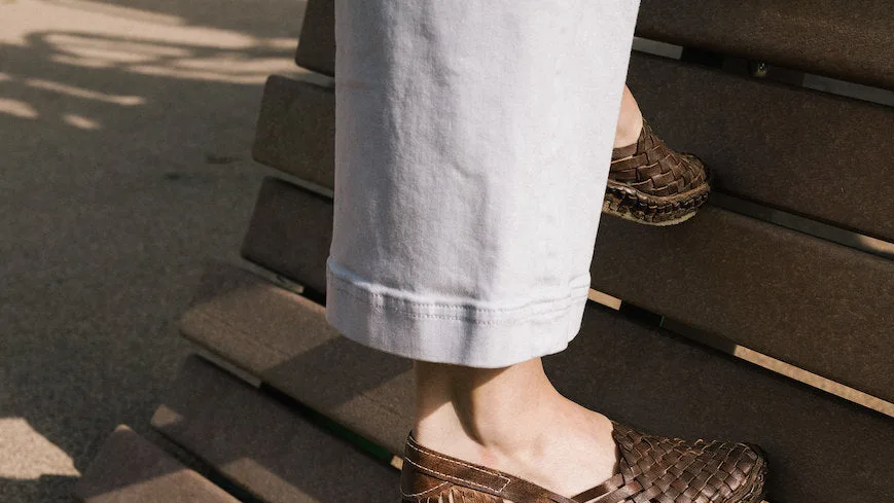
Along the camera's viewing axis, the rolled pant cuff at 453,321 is 110 cm out.
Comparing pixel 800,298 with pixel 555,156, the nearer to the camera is pixel 555,156.
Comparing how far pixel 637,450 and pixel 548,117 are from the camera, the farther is pixel 637,450.
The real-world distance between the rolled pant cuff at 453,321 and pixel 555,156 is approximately 12 cm.
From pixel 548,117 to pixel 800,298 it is 34 cm.
